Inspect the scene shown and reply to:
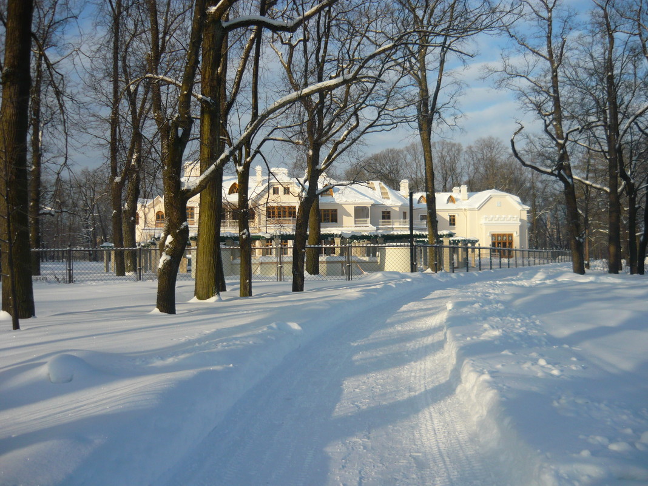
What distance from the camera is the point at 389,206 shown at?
55375mm

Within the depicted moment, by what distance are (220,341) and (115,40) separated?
9521mm

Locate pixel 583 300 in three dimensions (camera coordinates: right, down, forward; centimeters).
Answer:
(604, 133, 1143)

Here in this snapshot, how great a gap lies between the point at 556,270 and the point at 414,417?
27.4m

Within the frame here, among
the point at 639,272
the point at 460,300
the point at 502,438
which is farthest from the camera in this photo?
the point at 639,272

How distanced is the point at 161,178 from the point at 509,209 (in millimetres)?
53255

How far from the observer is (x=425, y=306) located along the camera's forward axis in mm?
12906

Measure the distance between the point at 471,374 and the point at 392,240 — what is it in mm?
36875

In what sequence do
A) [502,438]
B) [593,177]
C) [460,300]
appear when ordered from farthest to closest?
1. [593,177]
2. [460,300]
3. [502,438]

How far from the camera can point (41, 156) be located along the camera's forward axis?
12.1 m

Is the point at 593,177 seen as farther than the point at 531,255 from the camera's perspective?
No

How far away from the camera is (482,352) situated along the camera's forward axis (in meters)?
6.53

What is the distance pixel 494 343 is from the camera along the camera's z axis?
23.3ft

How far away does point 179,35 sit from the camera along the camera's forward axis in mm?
14234

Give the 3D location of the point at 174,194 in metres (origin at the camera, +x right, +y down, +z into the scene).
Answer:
(-2.97, -0.96, 9.76)

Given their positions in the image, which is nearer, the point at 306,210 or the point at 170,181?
the point at 170,181

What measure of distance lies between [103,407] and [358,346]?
4.46 m

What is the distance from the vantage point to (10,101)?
833cm

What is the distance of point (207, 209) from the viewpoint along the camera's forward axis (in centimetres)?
1212

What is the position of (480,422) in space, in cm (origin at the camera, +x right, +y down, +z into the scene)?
(139, 160, 437)

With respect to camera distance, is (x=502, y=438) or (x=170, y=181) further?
(x=170, y=181)

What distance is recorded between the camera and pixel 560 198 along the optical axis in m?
45.9

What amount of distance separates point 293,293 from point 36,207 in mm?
11886
